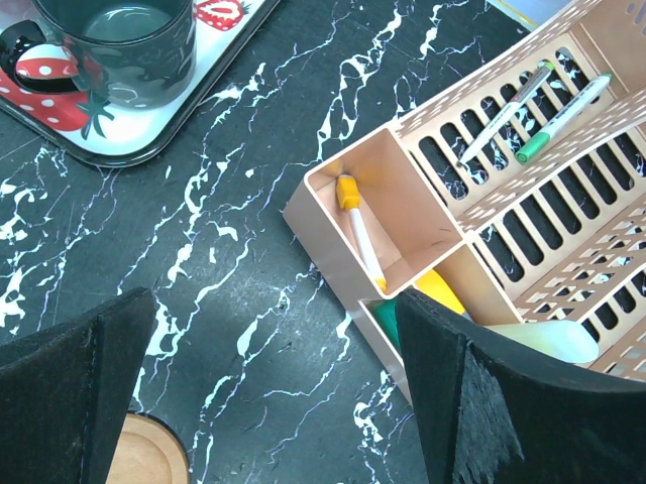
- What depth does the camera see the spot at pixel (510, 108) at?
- 374 mm.
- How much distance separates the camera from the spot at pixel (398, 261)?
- 335 mm.
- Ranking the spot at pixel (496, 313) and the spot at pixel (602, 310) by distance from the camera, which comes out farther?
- The spot at pixel (602, 310).
